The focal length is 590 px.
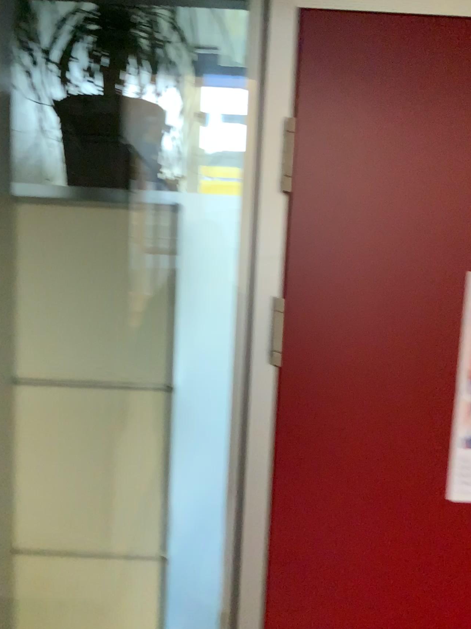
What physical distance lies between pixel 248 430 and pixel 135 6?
32.4 inches

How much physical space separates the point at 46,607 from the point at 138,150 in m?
0.97

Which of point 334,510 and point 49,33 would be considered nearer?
point 334,510

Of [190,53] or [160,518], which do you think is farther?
[190,53]

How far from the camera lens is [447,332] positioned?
104cm

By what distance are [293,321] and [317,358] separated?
79mm

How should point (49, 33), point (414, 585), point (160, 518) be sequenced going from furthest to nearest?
1. point (49, 33)
2. point (160, 518)
3. point (414, 585)

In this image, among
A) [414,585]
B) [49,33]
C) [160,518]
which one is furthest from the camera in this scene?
[49,33]

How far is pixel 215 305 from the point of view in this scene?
1.12 metres

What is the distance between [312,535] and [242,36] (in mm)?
914

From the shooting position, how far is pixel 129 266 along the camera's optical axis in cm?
113

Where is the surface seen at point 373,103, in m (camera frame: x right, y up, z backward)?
(0.23, 0.36, -1.00)

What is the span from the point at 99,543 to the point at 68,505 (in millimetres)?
102

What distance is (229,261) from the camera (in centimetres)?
109

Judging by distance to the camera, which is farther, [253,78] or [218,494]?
[218,494]

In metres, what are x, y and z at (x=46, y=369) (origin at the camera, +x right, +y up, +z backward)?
(-0.37, -0.11, -1.15)

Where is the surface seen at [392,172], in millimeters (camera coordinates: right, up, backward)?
(270, 244, -1013)

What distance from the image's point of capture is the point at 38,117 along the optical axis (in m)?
1.27

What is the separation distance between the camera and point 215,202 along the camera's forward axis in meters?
1.09

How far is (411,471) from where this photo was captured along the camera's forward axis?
1070mm

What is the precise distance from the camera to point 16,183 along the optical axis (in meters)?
1.14

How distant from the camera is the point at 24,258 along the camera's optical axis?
1.12 metres

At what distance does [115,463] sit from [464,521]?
2.21 feet
